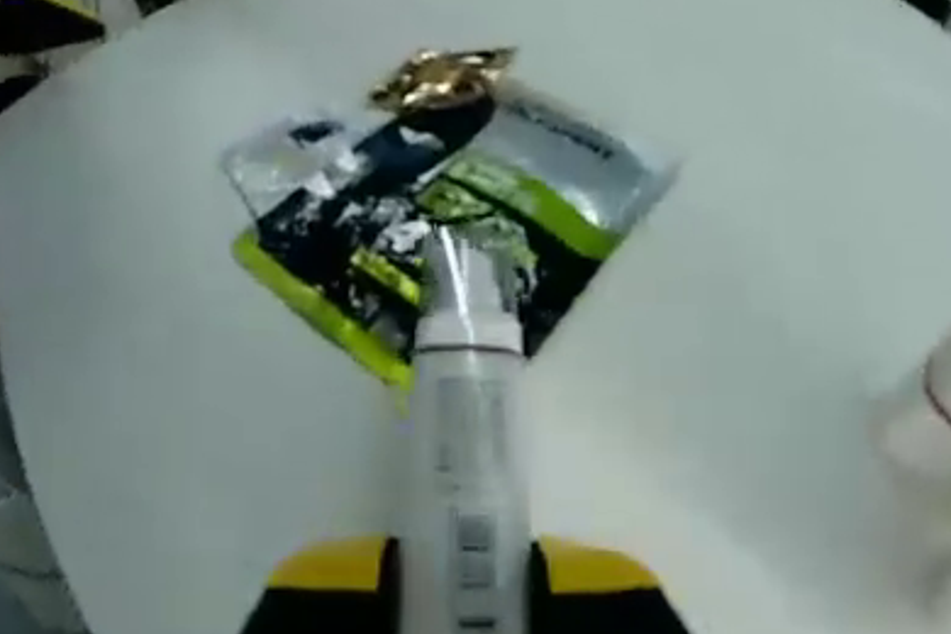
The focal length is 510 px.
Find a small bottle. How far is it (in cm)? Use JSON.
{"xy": [464, 537], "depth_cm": 9.7}
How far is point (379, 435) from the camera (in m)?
0.14
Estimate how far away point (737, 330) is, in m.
0.16
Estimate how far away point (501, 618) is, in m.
0.09
